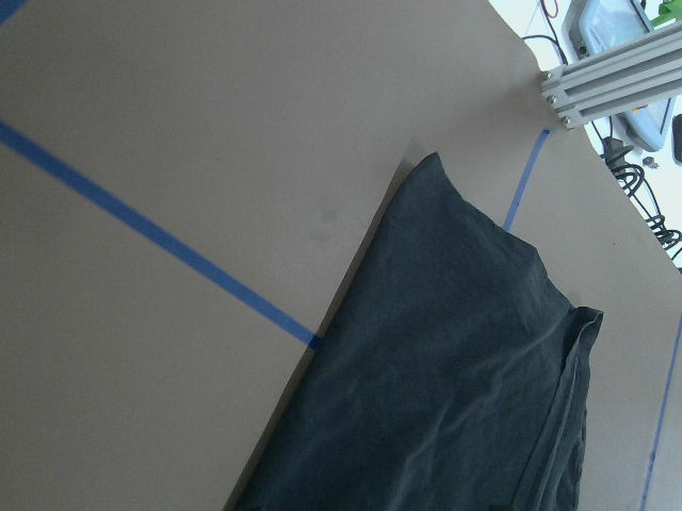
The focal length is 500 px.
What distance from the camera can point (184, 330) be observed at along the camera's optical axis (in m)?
0.297

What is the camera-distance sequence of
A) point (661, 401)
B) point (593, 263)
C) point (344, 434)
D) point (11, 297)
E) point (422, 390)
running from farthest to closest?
point (661, 401), point (593, 263), point (422, 390), point (344, 434), point (11, 297)

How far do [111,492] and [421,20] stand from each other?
0.429 meters

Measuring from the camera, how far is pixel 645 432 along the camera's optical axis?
618mm

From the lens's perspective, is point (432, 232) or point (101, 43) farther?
point (432, 232)

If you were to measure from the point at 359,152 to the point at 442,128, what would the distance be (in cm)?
10.2

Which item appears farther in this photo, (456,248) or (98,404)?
(456,248)

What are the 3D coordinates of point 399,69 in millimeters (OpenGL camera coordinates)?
(49, 160, -421)

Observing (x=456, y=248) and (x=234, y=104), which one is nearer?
(x=234, y=104)

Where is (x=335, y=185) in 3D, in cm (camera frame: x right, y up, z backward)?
(-0.5, 5.5, -37.1)

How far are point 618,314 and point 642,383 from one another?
0.101m

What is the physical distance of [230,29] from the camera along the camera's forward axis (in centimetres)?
33.3

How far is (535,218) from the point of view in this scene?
517 mm

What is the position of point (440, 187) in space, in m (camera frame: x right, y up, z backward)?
(0.086, 0.062, -0.432)

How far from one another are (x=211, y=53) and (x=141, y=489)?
0.268 metres

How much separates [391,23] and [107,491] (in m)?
0.397

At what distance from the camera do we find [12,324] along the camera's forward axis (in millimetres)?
248

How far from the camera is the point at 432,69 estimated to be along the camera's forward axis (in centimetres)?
44.5

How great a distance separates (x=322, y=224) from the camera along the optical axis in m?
0.362

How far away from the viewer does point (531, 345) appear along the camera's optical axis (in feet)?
1.590

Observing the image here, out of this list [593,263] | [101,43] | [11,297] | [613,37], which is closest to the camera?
[11,297]

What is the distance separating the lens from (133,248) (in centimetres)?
28.5

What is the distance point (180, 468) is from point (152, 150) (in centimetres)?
18.9
